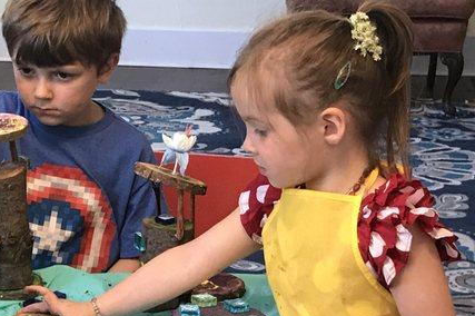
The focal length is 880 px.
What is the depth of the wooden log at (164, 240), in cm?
123.7
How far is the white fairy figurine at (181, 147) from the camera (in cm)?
129.1
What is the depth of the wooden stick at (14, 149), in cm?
124.2
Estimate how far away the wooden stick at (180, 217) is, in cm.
122.6
